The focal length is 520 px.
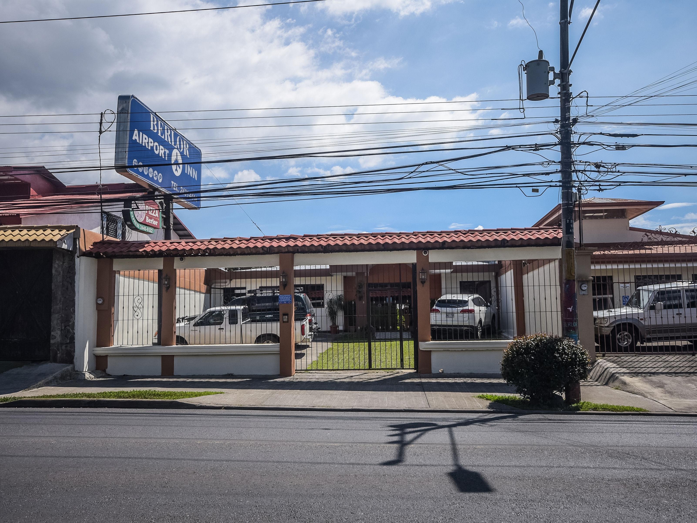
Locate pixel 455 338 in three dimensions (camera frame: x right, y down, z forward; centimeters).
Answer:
(314, 226, 1514)

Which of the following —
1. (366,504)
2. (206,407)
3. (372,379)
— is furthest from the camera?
(372,379)

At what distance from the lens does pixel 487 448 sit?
19.4 ft

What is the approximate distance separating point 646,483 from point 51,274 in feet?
39.4

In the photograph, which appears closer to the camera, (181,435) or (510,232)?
(181,435)

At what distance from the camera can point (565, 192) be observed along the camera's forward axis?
9.31m

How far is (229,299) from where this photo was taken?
1569cm

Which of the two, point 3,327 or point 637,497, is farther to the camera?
point 3,327

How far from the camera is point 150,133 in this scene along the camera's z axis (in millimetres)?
15121

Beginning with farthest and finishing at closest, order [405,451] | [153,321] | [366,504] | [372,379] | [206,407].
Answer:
[153,321]
[372,379]
[206,407]
[405,451]
[366,504]

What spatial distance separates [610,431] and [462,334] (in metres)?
8.74

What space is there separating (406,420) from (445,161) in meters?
6.25

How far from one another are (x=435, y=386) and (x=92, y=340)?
8093mm

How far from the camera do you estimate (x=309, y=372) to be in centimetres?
1250

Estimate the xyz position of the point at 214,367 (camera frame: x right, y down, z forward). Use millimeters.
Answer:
(-3176, 2515, 12335)

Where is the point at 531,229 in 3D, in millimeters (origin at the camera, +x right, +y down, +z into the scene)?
(4419, -762, 12437)

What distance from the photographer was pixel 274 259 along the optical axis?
1244cm

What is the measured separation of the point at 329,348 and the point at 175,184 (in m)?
7.17

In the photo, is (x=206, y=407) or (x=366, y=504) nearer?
(x=366, y=504)

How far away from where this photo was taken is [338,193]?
12.4m

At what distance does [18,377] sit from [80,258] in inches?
112

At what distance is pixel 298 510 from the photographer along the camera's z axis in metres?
4.03

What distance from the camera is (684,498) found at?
4290 millimetres
